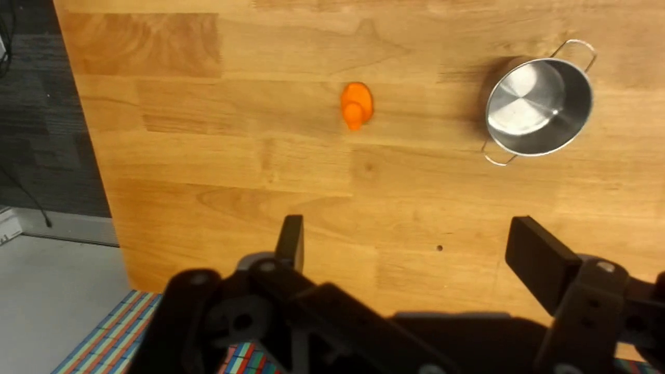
In the real world, how long is the orange rubber duck at (x=356, y=95) in millimetres? approximately 55 millimeters
Ignore everything else; how wide is the orange rubber duck at (x=356, y=95) in millimetres? approximately 37 millimeters
Could you tell me how far apart the orange rubber duck at (x=356, y=95) and the pot at (x=539, y=102) really are in millimetres? approximately 202 millimeters
Give me the range from the camera to the orange rubber duck at (x=356, y=95). Give it in millimetres. approximately 441 millimeters
